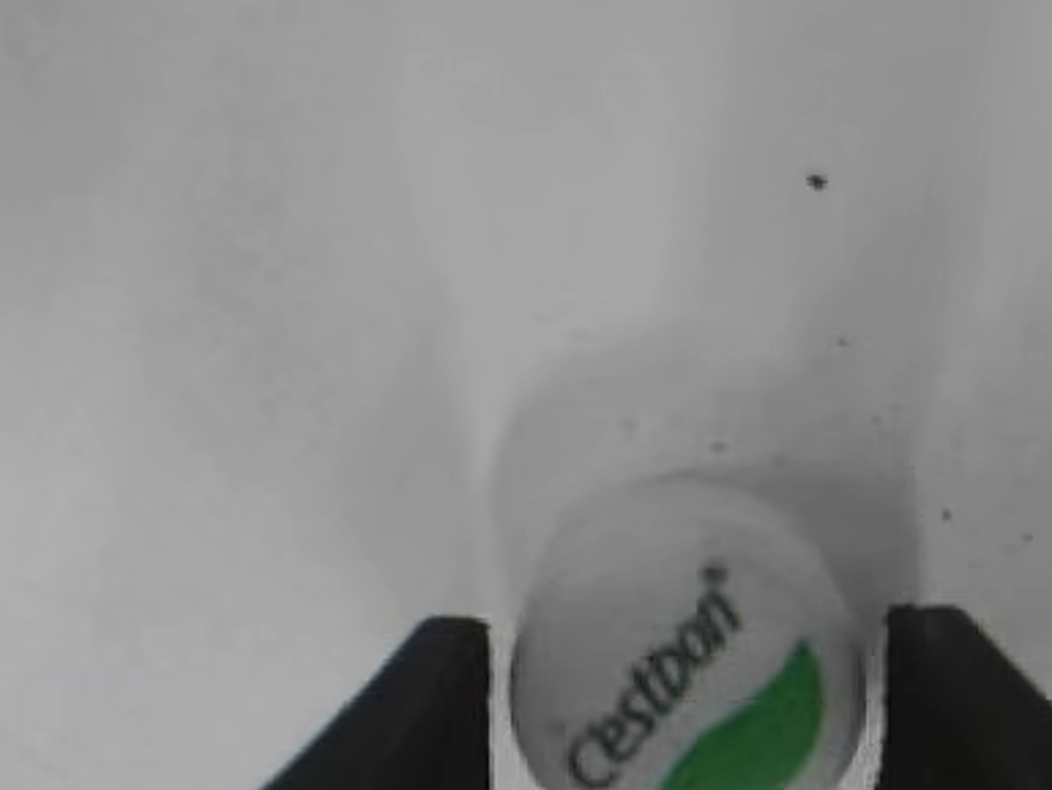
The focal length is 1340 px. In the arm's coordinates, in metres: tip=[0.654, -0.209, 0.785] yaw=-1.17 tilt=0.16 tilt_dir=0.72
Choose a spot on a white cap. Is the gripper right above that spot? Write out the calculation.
White cap: at (689, 706)
Going straight down, the gripper lands at: (690, 713)
Offset right in the picture ≈ 0.000 m
Offset up in the picture ≈ 0.006 m
Picture right, in the arm's axes = (cos(yaw), sin(yaw)) = (cos(-1.17), sin(-1.17)) = (0.390, -0.921)
Picture up, in the arm's axes = (-sin(yaw), cos(yaw)) = (0.921, 0.390)
Move = offset right * picture right + offset up * picture up = 0.000 * (0.390, -0.921) + 0.006 * (0.921, 0.390) = (0.006, 0.002) m
Target = tip + move = (0.654, -0.209) + (0.006, 0.002) = (0.660, -0.207) m
Distance to move = sqrt(0.006^2 + 0.002^2) = 0.006 m
Lined up (within 0.02 m)? 0.006 < 0.02, so yes
